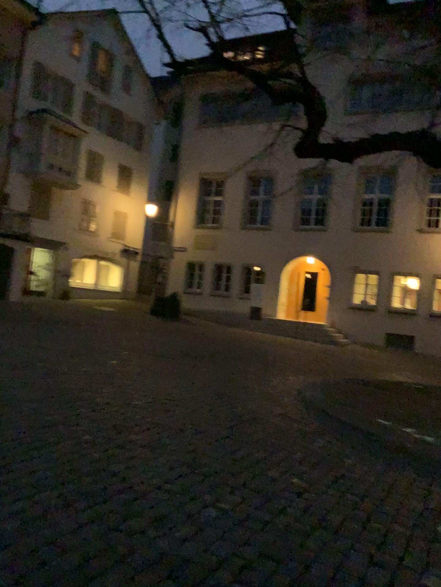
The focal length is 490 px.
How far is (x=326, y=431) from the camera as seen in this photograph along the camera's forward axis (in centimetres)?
493

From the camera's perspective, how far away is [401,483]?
3.62 m

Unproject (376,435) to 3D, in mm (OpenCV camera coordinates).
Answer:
(1573, 1490, 4902)

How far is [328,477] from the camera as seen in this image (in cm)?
364

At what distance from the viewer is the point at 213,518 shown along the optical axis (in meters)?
2.77

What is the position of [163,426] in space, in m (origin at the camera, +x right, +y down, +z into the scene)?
(-0.51, 1.27, 4.45)

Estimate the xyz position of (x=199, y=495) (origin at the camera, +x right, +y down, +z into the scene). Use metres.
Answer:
(-0.12, 1.31, 3.06)

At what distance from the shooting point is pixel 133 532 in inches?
99.7

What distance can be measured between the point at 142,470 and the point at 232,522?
87 cm

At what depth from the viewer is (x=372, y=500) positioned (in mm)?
3271

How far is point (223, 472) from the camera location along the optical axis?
3496 millimetres

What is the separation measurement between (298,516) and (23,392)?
3225mm

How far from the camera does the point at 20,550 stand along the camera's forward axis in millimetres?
2262

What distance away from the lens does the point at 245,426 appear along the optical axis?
188 inches
